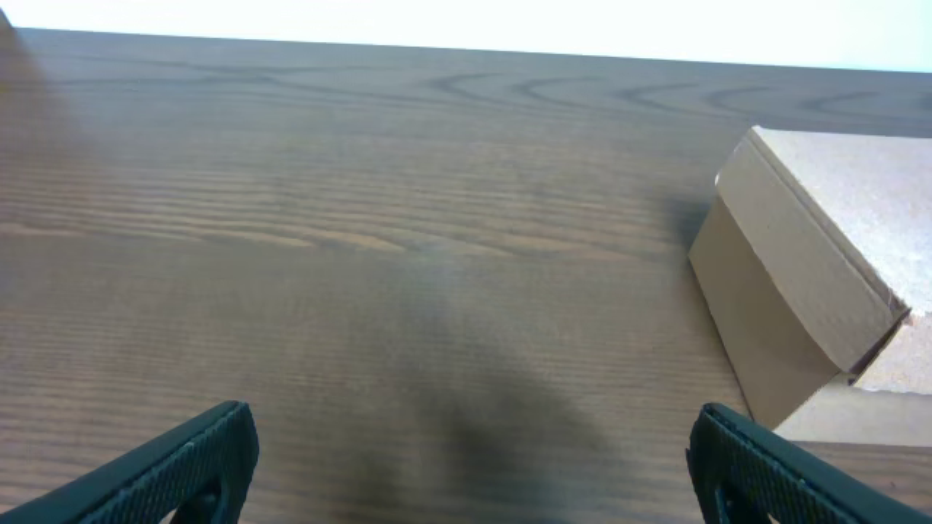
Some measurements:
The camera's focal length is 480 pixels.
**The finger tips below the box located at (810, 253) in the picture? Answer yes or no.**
yes

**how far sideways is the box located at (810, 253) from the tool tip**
right 0.147 m

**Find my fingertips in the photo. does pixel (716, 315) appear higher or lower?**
higher

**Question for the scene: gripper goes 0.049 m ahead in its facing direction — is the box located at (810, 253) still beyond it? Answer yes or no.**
yes

